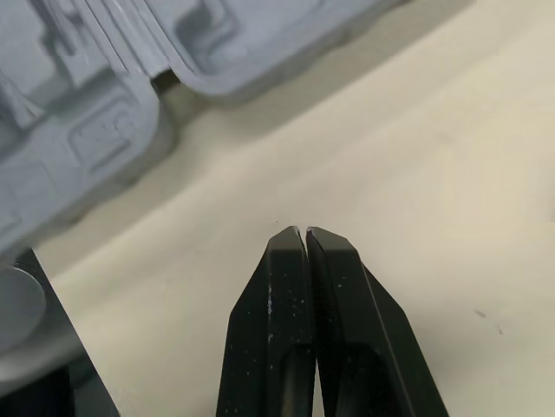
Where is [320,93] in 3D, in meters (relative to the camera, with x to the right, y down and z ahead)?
(0.014, -0.040, 0.114)

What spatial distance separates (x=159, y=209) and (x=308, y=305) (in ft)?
0.238

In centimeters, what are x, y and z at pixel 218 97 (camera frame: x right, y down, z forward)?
(-1.9, -3.5, 10.5)

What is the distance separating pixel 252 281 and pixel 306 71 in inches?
3.05

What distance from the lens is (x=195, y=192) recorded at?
116 millimetres

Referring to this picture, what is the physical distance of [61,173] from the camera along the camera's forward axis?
103 mm

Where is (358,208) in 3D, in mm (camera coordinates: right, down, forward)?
(26, -1, 112)

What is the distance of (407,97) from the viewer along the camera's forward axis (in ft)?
0.369

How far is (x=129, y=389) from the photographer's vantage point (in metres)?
0.115

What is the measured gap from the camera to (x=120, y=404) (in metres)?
0.115

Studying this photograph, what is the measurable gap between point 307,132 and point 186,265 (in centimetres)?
6.1

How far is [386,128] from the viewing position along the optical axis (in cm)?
11.3

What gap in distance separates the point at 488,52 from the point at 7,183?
169 mm

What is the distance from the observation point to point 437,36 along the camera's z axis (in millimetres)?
112

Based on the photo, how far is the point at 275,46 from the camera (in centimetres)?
9.8

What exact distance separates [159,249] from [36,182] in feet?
0.142

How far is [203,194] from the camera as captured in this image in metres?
0.116

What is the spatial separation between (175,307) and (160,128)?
0.193 ft
